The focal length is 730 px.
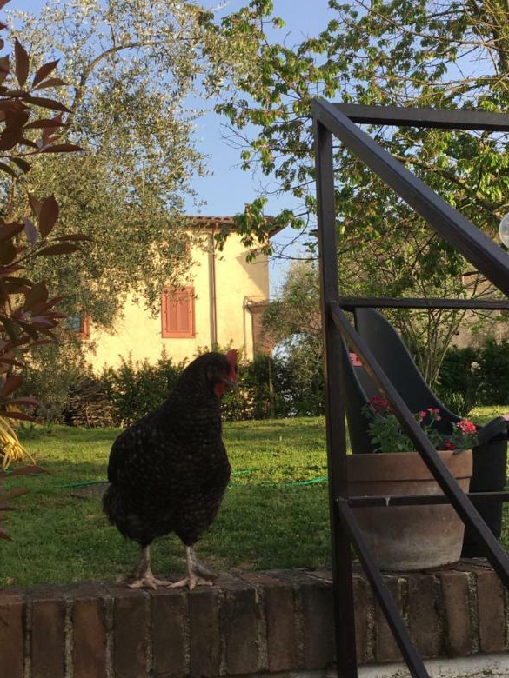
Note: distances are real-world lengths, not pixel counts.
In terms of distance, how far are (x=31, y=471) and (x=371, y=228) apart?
30.6 feet

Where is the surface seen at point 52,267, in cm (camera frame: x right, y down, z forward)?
(-265, -94, 961)

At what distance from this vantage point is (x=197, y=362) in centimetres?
238

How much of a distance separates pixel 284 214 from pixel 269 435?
335 cm

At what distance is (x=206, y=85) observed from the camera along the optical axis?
10.5m

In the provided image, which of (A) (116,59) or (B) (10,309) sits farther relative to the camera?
(A) (116,59)

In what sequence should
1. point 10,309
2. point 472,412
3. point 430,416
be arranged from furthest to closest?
point 472,412, point 430,416, point 10,309

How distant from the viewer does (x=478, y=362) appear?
18653 mm

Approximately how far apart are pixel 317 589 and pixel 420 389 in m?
1.59

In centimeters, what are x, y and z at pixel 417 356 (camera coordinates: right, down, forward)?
(317, 35, 1427)

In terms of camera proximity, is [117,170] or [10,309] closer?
[10,309]

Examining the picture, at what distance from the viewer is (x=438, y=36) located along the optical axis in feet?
35.2

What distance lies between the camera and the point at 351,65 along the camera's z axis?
1186cm

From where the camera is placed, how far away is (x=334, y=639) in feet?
6.21

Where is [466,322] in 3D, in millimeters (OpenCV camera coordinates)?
(4138, -313, 14273)

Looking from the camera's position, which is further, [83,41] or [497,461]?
[83,41]

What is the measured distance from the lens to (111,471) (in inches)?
98.2

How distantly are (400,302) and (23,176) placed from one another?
25.1 feet

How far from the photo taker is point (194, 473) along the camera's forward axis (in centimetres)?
228

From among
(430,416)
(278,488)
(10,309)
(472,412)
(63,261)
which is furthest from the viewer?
(472,412)

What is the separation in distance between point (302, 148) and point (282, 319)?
26.3ft

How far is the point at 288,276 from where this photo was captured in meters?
22.4

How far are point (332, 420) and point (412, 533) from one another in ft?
1.71
